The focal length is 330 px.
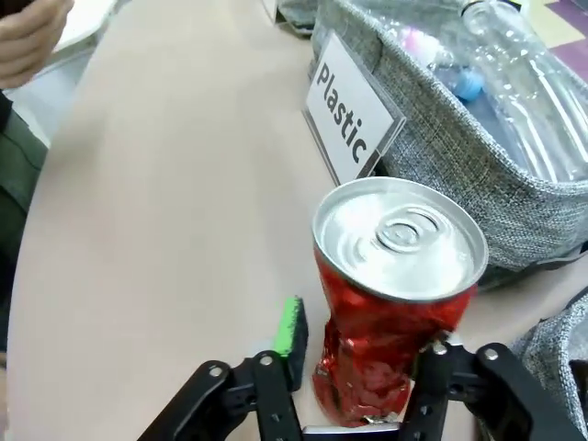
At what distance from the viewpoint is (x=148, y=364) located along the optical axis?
0.176 meters

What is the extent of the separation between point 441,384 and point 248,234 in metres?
0.166

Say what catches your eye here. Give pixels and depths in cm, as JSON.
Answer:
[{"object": "red can", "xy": [381, 322], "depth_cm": 9.5}]

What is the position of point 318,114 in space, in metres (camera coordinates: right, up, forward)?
(0.021, 0.093, 0.270)

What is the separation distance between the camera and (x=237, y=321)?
19.2 centimetres

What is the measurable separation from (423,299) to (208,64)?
1.171 ft

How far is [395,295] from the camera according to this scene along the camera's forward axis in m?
0.086

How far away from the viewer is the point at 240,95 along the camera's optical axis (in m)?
0.309

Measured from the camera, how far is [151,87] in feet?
1.076

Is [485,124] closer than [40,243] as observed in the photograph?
No

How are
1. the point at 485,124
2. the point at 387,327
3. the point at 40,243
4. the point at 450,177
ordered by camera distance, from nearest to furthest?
the point at 387,327, the point at 450,177, the point at 40,243, the point at 485,124

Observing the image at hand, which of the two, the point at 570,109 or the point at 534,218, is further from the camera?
the point at 570,109

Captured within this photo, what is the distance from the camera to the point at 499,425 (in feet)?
0.238

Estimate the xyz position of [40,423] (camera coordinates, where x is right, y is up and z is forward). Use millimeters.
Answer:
(-170, -133, 147)

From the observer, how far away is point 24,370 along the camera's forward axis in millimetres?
165

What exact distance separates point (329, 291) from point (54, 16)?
268 mm

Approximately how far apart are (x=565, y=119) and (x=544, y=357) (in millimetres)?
259

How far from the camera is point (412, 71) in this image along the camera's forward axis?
0.515 ft
